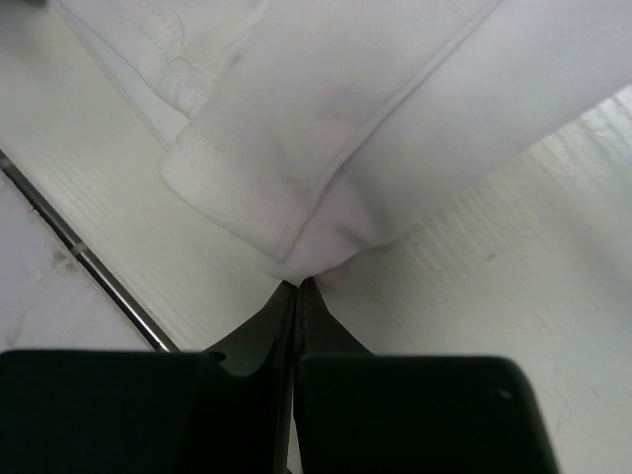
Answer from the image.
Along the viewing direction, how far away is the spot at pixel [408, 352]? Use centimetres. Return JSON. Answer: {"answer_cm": 14.4}
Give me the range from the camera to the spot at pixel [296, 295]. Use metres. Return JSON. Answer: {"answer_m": 0.124}
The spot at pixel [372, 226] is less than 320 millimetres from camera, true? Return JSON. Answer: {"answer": true}
